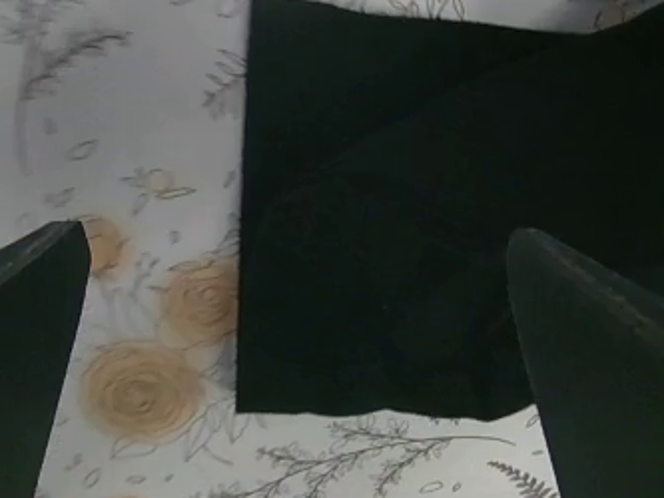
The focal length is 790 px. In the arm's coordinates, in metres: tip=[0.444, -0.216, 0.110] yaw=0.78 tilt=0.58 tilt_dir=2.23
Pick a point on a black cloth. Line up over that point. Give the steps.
Black cloth: pixel (359, 176)
Going straight down, the gripper lands at: (277, 129)
Offset right in the picture ≈ 0.023 m
Offset up in the picture ≈ -0.015 m
Picture right, in the arm's axes = (cos(yaw), sin(yaw)) = (cos(0.78), sin(0.78)) = (0.711, 0.703)
Picture up, in the arm's axes = (-sin(yaw), cos(yaw)) = (-0.703, 0.711)
Move = offset right · picture right + offset up · picture up = 0.023 · (0.711, 0.703) + (-0.015) · (-0.703, 0.711) = (0.027, 0.006) m
Goal = tip + move = (0.444, -0.216) + (0.027, 0.006) = (0.471, -0.210) m
Length of the move = √(0.027² + 0.006²) = 0.028 m
Already lined up (within 0.02 m)? 0.028 ≥ 0.02, so no
